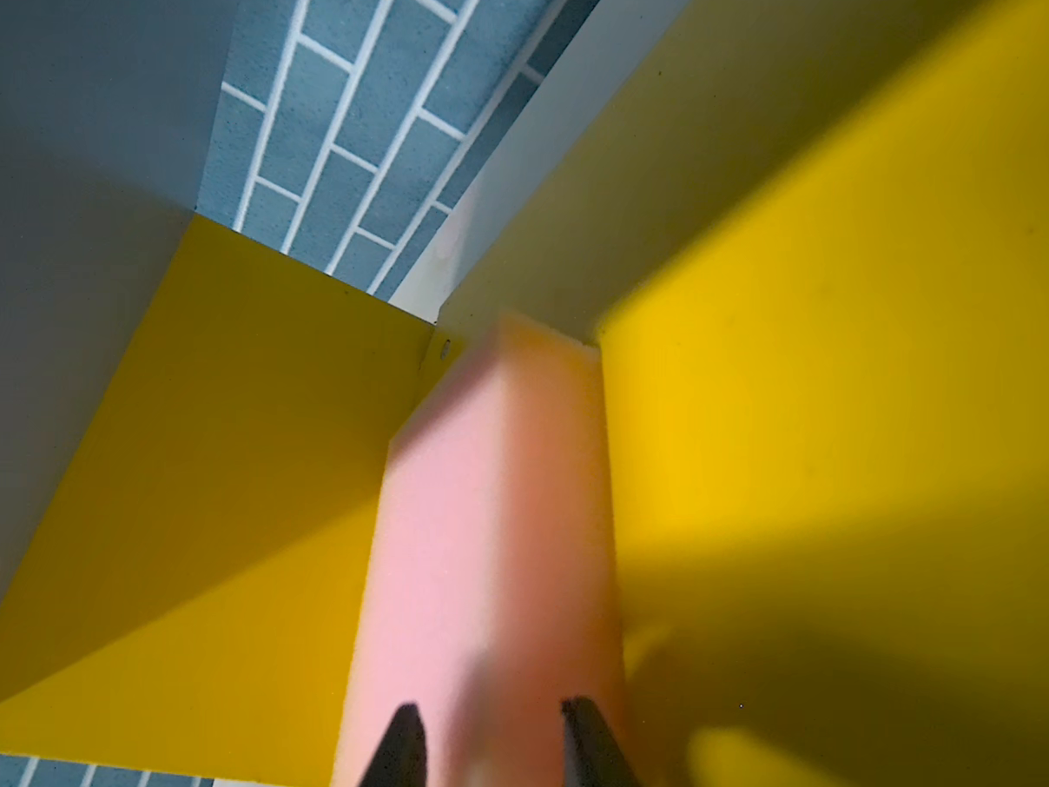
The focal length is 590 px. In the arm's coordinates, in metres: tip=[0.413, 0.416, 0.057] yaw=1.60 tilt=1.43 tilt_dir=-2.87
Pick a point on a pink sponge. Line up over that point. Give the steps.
Pink sponge: pixel (491, 635)
Spot straight below the gripper: (479, 729)
Offset right in the image ≈ 0.010 m
Offset up in the image ≈ 0.010 m
Image right, in the arm's axes = (cos(yaw), sin(yaw)) = (cos(1.60), sin(1.60)) = (-0.029, 1.000)
Image up, in the arm's axes = (-sin(yaw), cos(yaw)) = (-1.000, -0.029)
Move = offset right × image right + offset up × image up = 0.010 × (-0.029, 1.000) + 0.010 × (-1.000, -0.029) = (-0.010, 0.010) m
Goal = tip + move = (0.413, 0.416) + (-0.010, 0.010) = (0.403, 0.426) m
Distance to move = √((-0.010)² + 0.010²) = 0.014 m
Lined up before the move (within 0.02 m)? 0.014 < 0.02, so yes
